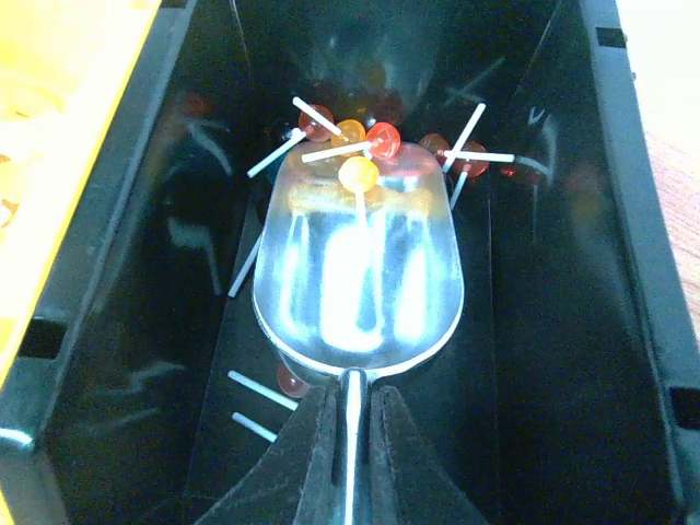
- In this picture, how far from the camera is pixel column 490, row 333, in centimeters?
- ~15.4 cm.
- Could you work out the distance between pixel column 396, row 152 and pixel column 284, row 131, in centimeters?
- ~5.4 cm.
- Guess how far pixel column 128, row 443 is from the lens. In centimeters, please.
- ~10.0 cm.
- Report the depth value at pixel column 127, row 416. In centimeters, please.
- ~9.8 cm.
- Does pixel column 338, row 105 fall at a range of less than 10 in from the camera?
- Yes.
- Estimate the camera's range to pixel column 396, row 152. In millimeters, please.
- ~154 mm.
